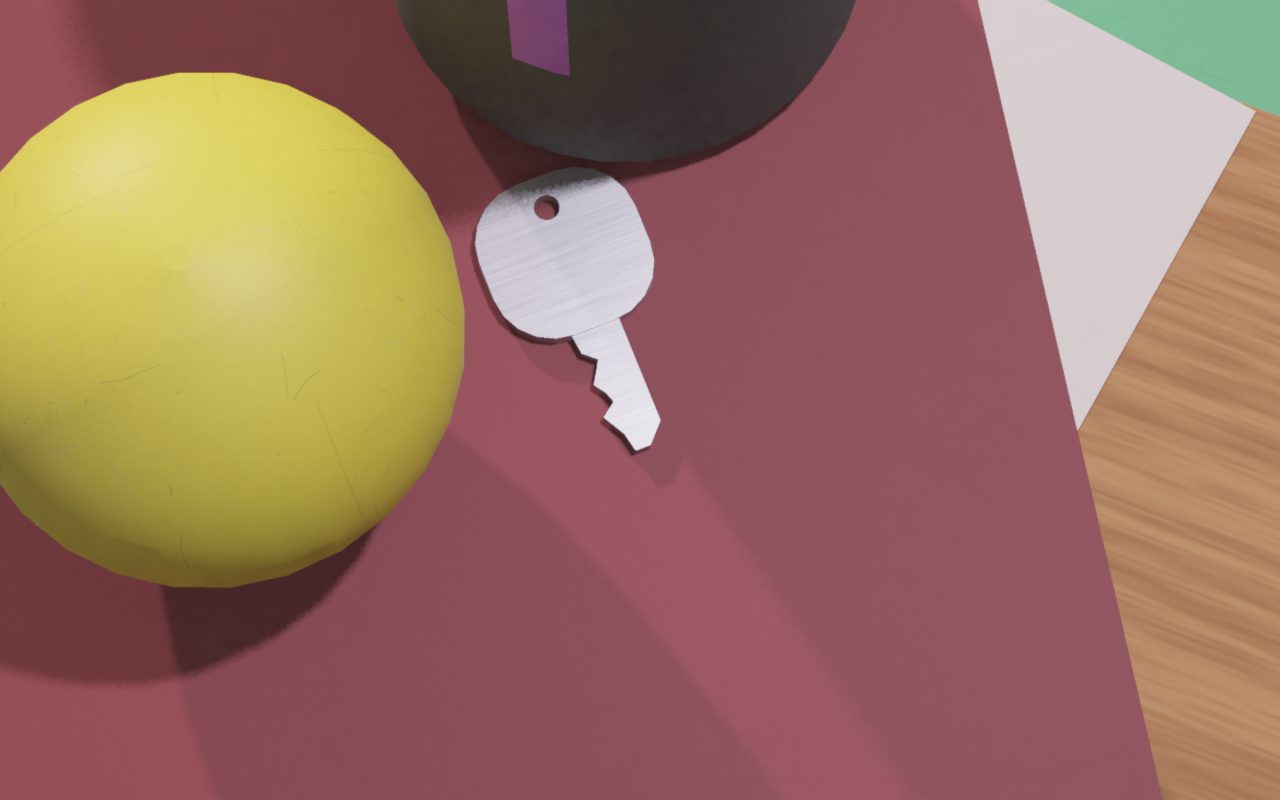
1. Which is nearer to us in this shot, the surface at <336, 79> or the ball seen at <218, 330>? Answer in JSON.
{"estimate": "ball seen at <218, 330>"}
2. Which is nearer to us in this shot, the surface at <78, 510> or the surface at <1125, 583>? Answer in JSON.
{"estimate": "surface at <78, 510>"}
3. Which is nearer to us in this shot, the surface at <186, 444> or the surface at <366, 23>? Answer in JSON.
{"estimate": "surface at <186, 444>"}
4. Which is nearer to us in this shot, the key seen at <575, 279> or the surface at <1184, 617>? Answer in JSON.
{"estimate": "key seen at <575, 279>"}
5. Is the surface at <1047, 288> more distant from the camera than 200 centimetres? Answer in JSON.
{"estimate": false}
6. what is distance between the ball seen at <218, 330> and the surface at <78, 510>
Use centimetres. Answer in JSON.
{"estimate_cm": 3.5}
